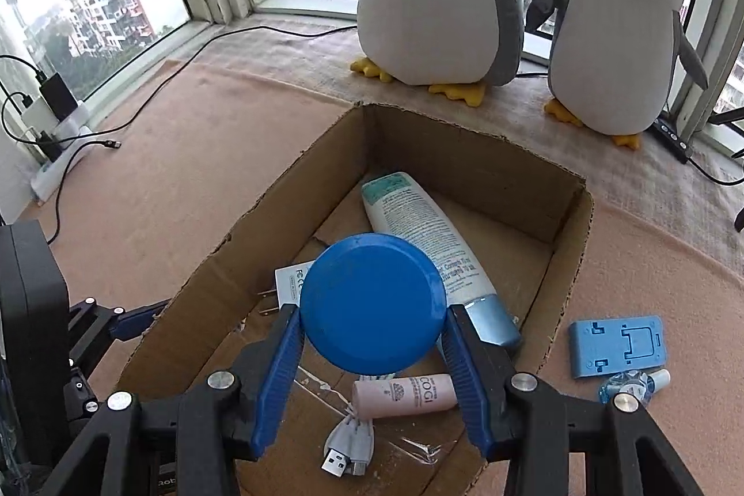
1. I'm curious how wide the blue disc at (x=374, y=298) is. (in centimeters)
4.7 centimetres
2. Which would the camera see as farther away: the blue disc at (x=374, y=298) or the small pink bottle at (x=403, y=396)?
the small pink bottle
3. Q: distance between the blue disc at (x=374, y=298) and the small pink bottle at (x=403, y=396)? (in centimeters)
7.9 centimetres
